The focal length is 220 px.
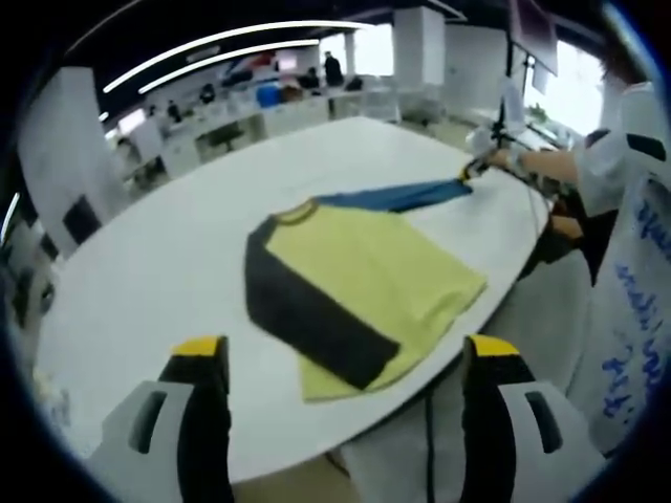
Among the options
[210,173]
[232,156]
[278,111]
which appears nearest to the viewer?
[210,173]

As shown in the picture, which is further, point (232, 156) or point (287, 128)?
point (287, 128)

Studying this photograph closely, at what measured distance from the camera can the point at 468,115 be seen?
3.71 m

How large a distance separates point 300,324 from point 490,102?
16.796 ft

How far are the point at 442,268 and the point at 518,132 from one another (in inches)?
32.94

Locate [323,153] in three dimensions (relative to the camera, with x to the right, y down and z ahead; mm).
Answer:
(-79, -353, 801)

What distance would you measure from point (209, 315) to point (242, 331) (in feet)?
0.27

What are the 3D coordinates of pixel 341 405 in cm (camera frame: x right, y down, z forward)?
(-0.4, 20.9, 24.0)

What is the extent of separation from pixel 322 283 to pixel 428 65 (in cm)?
458.9

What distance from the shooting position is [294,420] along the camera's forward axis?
8.78 inches

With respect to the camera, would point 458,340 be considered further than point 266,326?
No

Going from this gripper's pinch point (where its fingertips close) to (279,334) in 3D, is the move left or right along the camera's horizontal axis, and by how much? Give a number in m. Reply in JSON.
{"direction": "left", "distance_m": 0.097}

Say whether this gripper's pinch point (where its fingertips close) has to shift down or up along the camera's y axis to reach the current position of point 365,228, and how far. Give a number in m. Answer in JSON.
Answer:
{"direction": "up", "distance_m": 0.087}

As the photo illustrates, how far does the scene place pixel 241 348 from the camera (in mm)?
299

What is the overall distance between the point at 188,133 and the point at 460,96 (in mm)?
5030

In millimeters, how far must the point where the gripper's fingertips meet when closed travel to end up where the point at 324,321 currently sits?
215

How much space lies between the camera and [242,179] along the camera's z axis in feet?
2.30

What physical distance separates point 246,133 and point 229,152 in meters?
0.41

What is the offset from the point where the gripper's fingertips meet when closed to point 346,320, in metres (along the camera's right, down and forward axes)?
(0.006, 0.063, 0.204)

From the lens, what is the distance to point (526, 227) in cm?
45.3

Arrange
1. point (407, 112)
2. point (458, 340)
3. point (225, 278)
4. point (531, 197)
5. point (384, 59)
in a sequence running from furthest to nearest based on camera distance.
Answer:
point (384, 59) > point (407, 112) > point (531, 197) > point (225, 278) > point (458, 340)

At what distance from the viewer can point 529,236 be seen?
1.410 feet

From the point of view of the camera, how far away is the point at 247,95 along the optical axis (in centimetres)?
184.9

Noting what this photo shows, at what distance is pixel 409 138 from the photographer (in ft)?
2.94

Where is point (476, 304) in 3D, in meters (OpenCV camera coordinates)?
(0.229, 0.101, 0.328)

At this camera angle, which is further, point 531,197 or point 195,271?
point 531,197

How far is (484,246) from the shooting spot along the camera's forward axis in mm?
419
